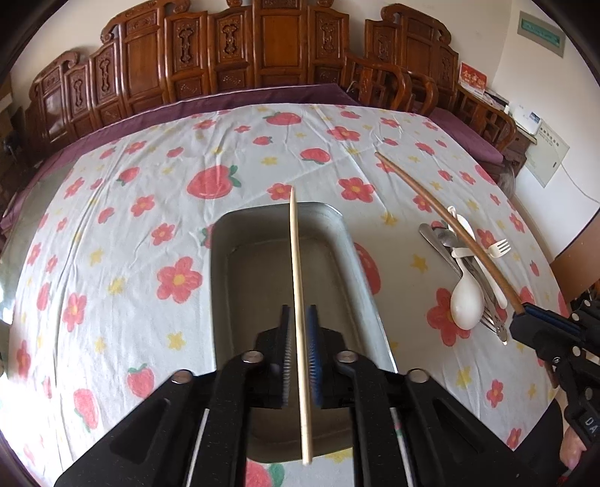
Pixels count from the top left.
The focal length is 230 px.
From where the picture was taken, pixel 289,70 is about 87 centimeters away.
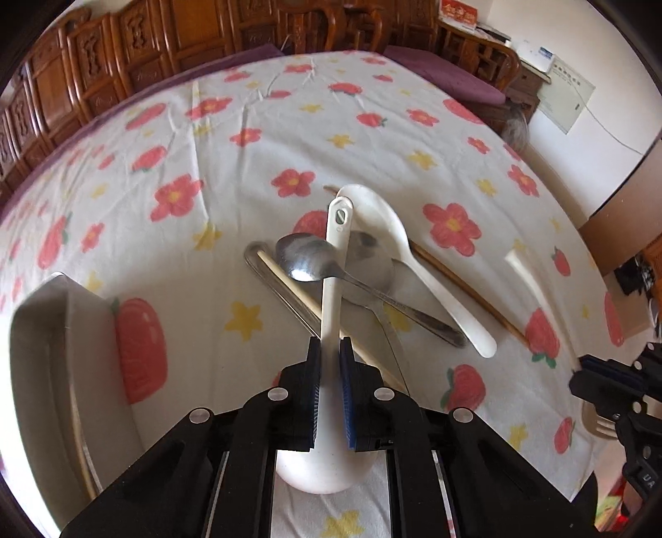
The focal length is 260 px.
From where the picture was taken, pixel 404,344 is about 15 centimeters away.
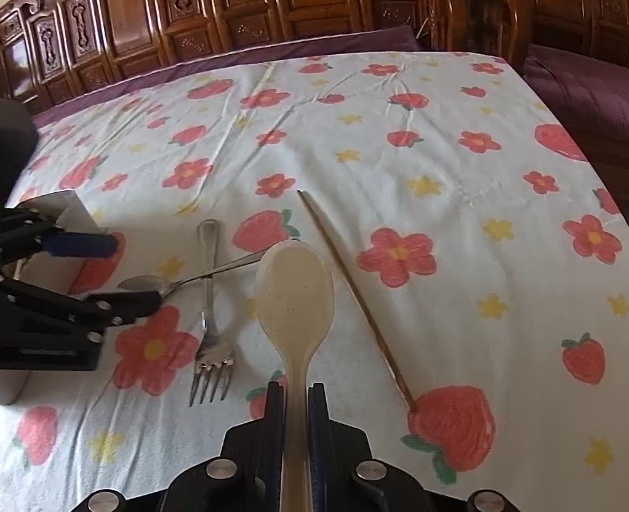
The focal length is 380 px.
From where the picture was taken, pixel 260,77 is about 56 centimeters away.
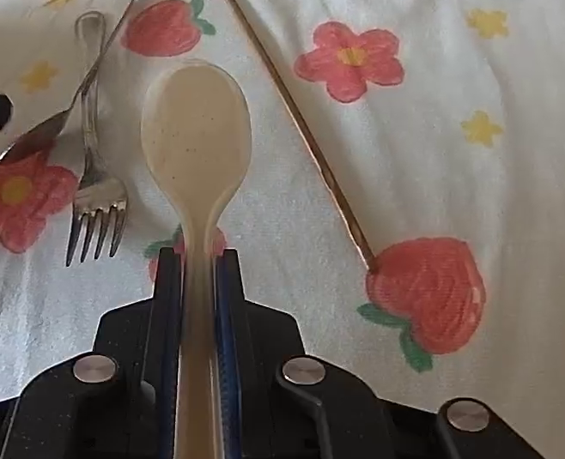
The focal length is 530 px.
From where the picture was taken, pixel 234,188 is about 14 centimeters away.
